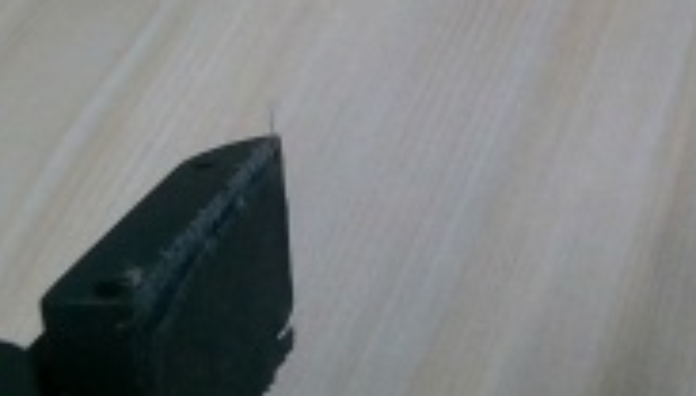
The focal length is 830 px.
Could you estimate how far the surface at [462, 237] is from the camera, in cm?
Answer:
16.6 cm, roughly.
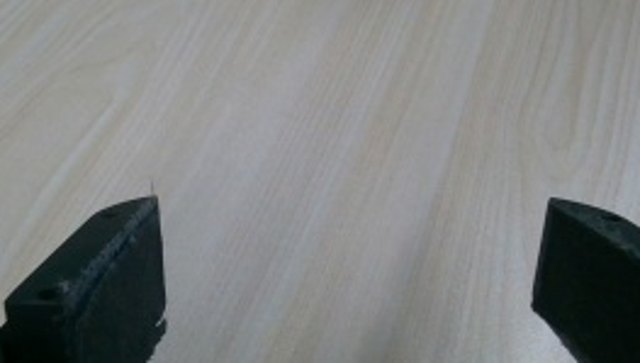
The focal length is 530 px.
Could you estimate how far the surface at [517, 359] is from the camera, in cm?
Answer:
14.8 cm, roughly.
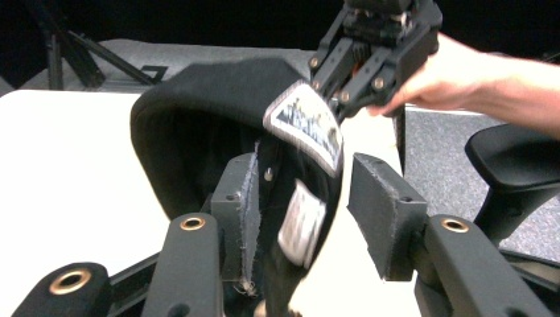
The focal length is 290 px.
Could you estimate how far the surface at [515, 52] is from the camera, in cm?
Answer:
124.9 cm, roughly.
